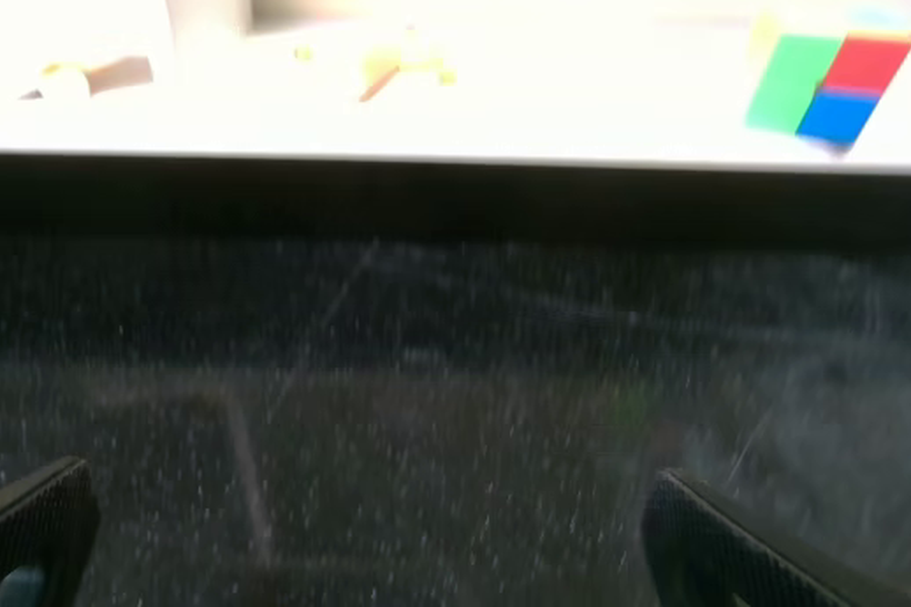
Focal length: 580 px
Prompt: What forward advance puts the fingertips level with the blocky plastic puzzle cube? [m]
Response: 0.206

Prompt: As the gripper's camera sees it, which way, up or down, to aim at the blocky plastic puzzle cube?
Response: up

Prompt: Which way to the blocky plastic puzzle cube from the tool tip, left or right?
Response: right

